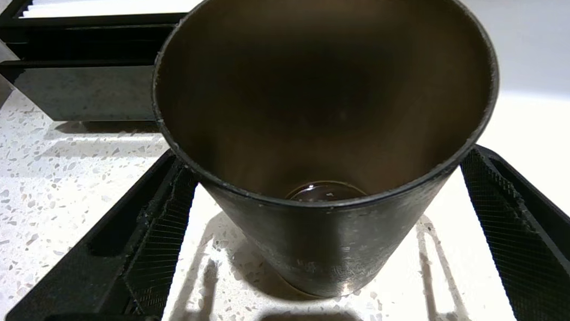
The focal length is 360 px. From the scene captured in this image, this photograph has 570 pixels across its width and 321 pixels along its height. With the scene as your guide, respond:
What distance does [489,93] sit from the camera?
0.215ft

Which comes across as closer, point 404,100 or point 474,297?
point 404,100

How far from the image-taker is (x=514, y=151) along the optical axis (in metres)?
0.328

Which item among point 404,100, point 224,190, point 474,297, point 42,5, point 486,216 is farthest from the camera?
point 42,5

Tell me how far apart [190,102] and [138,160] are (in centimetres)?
14.8

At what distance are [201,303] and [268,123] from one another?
0.324ft

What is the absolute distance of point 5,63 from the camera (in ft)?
0.606

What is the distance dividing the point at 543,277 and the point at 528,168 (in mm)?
312

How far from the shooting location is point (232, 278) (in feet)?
0.553

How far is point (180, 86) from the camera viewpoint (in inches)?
3.04

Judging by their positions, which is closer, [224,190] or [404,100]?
[224,190]

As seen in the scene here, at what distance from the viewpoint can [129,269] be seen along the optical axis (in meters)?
0.062

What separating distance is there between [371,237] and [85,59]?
0.185m

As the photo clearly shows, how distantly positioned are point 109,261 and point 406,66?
3.67 inches

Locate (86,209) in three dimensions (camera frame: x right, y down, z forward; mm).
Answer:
(-108, 27, 200)

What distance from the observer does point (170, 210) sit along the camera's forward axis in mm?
77

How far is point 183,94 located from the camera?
0.078 meters

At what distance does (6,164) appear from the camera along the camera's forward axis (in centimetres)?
22.5

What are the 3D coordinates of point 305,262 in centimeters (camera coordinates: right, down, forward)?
(0.5, 2.5, 8.7)

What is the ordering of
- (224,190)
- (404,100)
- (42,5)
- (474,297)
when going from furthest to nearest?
(42,5), (474,297), (404,100), (224,190)

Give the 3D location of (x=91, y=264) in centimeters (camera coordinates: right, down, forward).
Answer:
(-3.3, 1.8, 6.2)

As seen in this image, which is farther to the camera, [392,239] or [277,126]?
[277,126]

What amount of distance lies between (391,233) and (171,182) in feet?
0.159
